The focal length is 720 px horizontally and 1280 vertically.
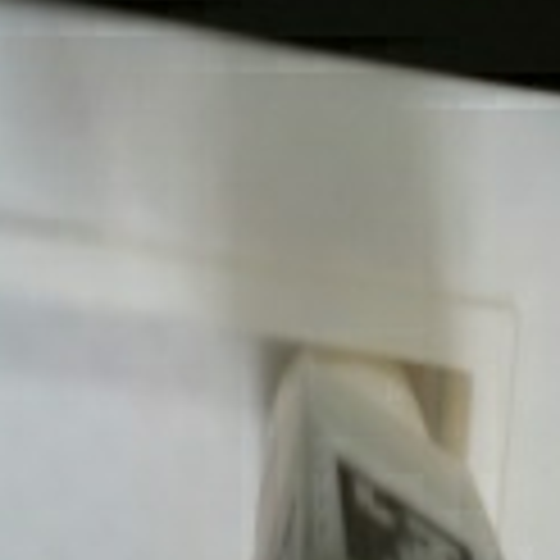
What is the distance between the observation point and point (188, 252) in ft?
0.385

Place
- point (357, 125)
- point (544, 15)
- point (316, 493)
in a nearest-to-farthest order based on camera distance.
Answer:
point (316, 493), point (357, 125), point (544, 15)

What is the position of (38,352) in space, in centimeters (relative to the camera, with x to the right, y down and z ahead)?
(-4.7, 0.8, 14.6)

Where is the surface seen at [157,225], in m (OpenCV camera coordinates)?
(-0.019, -0.005, 0.117)

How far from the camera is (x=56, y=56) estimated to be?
0.116m

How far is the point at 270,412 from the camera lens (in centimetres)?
14.3

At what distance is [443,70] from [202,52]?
50 millimetres

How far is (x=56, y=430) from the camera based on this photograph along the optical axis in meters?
0.147

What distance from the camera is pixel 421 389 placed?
0.122 metres

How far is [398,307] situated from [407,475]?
0.059 feet

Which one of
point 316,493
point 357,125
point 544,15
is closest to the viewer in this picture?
point 316,493

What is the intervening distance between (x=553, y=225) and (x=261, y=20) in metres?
0.059

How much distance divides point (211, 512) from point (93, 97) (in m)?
0.054

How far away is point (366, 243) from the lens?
11.5 centimetres

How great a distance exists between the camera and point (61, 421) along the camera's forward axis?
0.147 meters

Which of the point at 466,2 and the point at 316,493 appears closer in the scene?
the point at 316,493

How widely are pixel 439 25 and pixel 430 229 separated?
0.111 feet

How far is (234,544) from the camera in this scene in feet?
0.482

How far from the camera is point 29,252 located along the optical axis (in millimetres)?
119

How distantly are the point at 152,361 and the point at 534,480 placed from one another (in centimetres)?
7.4

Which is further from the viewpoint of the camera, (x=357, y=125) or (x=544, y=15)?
(x=544, y=15)

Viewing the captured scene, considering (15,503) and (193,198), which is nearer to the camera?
(193,198)

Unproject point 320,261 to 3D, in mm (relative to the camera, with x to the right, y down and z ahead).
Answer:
(7, -2, 116)
